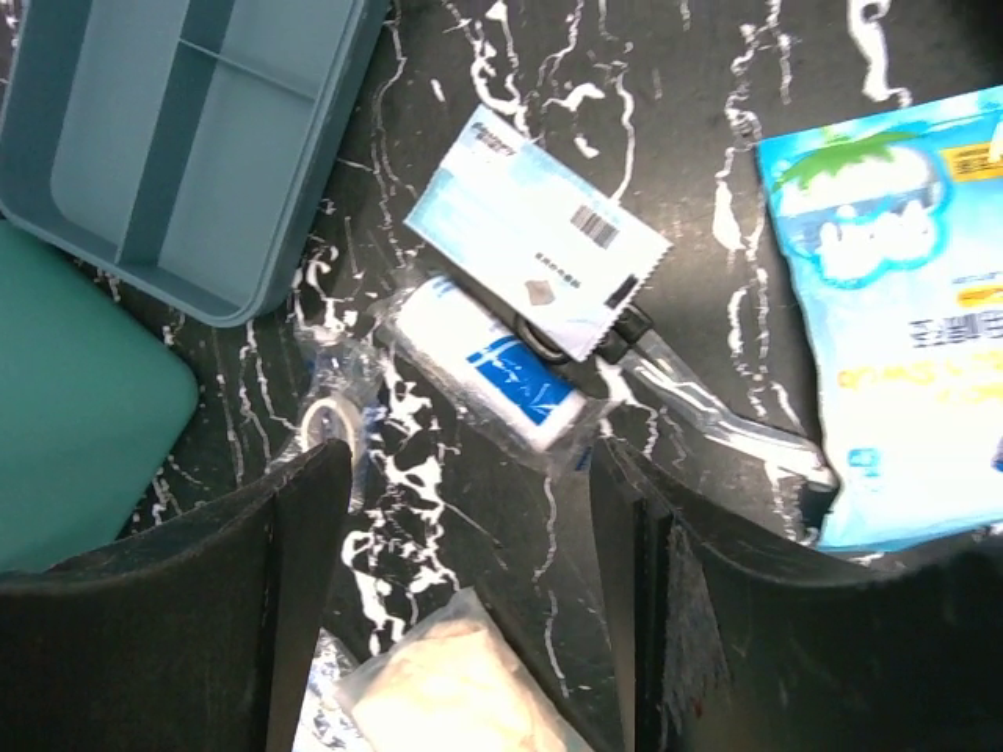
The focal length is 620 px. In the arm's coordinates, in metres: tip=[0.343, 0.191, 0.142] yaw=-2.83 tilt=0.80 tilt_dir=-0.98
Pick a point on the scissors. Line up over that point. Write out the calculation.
Scissors: at (632, 345)
Spot straight below the gripper: (542, 397)
Error right in the image ≈ 0.033 m
Error up in the image ≈ 0.020 m
Image right, in the arm's axes = (cos(yaw), sin(yaw)) = (cos(-2.83), sin(-2.83)) = (-0.952, -0.307)
Image up, in the arm's axes = (-sin(yaw), cos(yaw)) = (0.307, -0.952)
Move = error right · image right + error up · image up = 0.033 · (-0.952, -0.307) + 0.020 · (0.307, -0.952) = (-0.025, -0.029) m
Target = tip + move = (0.343, 0.191) + (-0.025, -0.029) = (0.318, 0.162) m
Distance to move = √((-0.025)² + (-0.029)²) = 0.038 m
Lined up already (within 0.02 m)? 0.038 ≥ 0.02, so no
